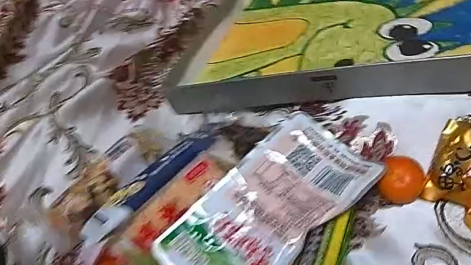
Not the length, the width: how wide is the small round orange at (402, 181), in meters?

Just about 0.029 m.

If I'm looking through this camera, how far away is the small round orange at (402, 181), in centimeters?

I'd say 28.2 cm.

